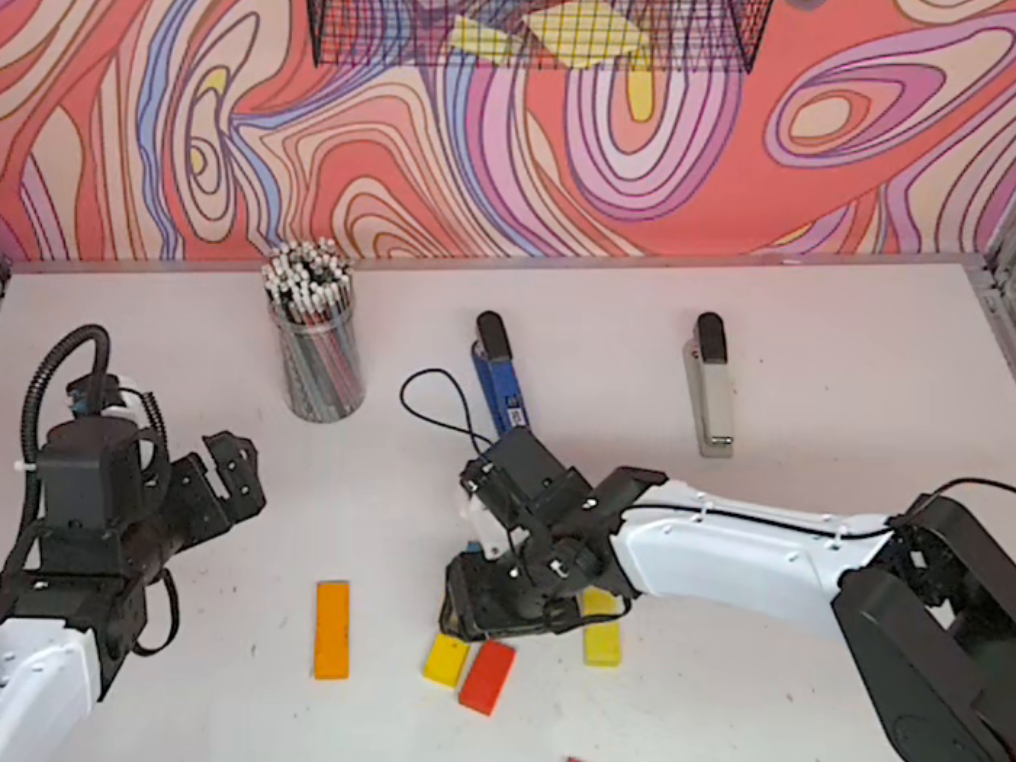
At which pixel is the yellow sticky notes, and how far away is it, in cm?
(590, 34), 92.9 cm
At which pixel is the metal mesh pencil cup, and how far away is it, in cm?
(311, 286), 95.6 cm
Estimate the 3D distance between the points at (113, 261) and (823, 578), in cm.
96.2
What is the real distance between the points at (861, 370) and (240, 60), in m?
0.724
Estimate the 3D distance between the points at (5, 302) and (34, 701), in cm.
78.2
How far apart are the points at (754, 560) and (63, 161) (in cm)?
87.5
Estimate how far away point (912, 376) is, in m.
1.124
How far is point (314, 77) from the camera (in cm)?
109.6
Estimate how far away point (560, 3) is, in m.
0.914
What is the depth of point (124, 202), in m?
1.199
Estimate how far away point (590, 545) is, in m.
0.687
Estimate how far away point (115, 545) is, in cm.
66.2
